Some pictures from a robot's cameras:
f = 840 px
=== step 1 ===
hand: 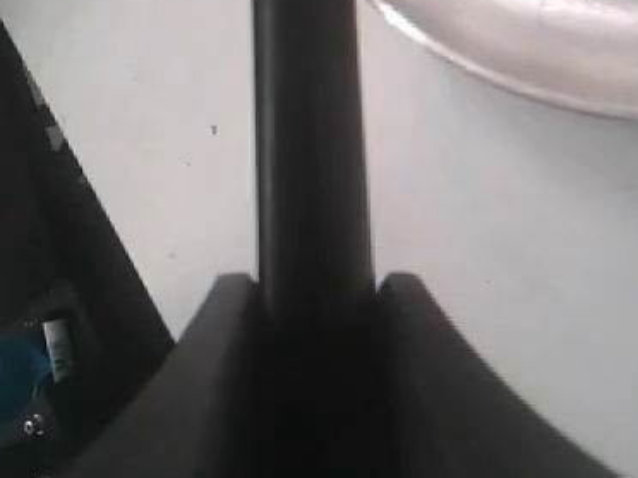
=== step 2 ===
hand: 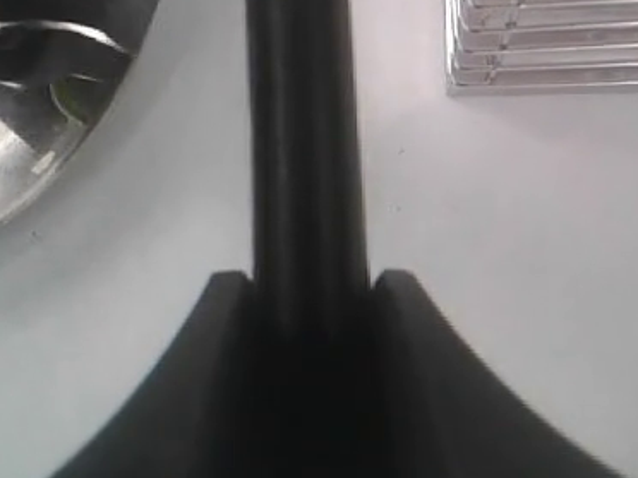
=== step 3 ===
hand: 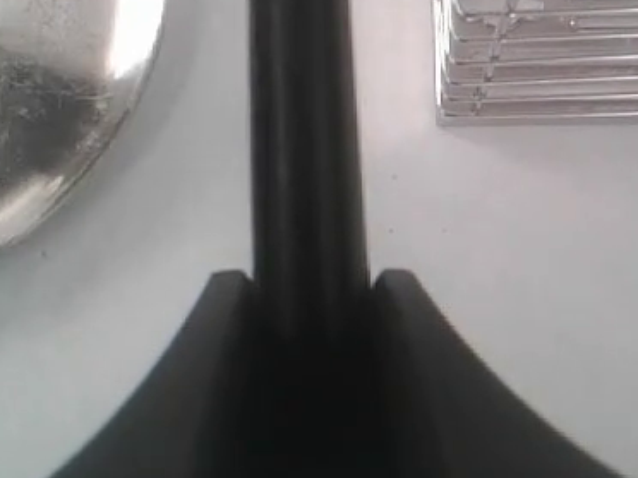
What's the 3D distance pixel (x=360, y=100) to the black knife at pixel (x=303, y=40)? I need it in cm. 23.5
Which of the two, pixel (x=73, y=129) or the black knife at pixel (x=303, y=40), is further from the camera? pixel (x=73, y=129)
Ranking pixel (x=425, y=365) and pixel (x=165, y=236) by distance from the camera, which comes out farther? pixel (x=165, y=236)
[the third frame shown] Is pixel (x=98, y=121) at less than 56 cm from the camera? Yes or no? Yes.
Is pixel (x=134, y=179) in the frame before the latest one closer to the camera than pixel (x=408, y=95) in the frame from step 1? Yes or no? No.
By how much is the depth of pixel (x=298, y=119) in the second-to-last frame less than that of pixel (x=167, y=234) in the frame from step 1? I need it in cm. 21.6
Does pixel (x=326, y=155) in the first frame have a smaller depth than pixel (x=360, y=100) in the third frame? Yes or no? Yes.
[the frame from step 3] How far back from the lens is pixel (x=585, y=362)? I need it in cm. 32.0
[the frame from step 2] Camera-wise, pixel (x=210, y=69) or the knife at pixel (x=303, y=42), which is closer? knife at pixel (x=303, y=42)
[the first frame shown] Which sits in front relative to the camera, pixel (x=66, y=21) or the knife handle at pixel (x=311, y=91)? knife handle at pixel (x=311, y=91)
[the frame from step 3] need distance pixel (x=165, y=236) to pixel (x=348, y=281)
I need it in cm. 23.0
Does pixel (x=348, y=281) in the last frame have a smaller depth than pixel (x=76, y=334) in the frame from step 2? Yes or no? Yes.
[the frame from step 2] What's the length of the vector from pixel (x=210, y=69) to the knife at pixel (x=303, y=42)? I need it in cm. 21.6
